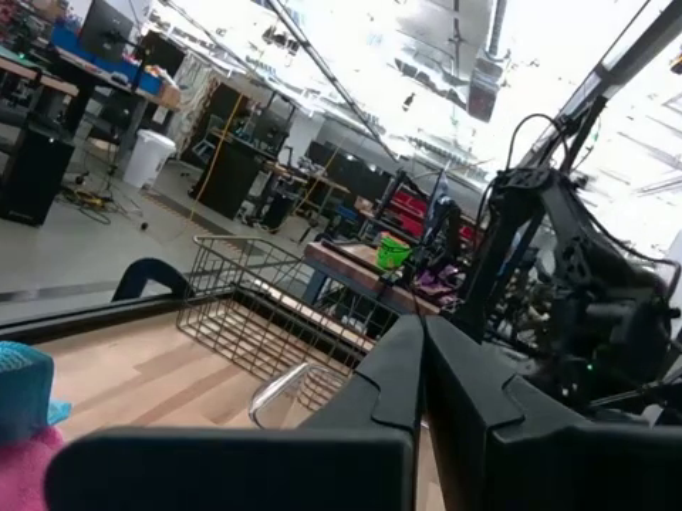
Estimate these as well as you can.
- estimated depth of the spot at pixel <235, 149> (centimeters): 571
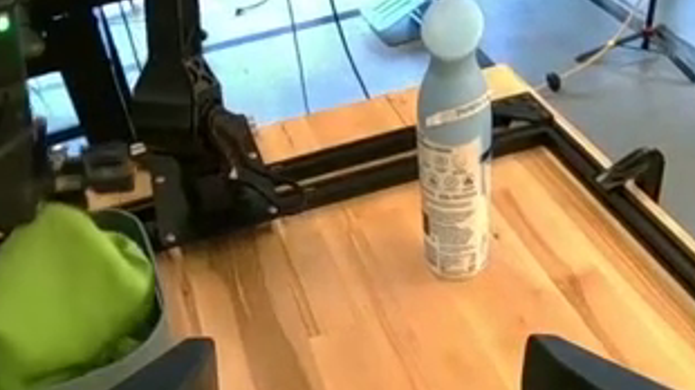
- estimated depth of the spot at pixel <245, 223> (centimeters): 76
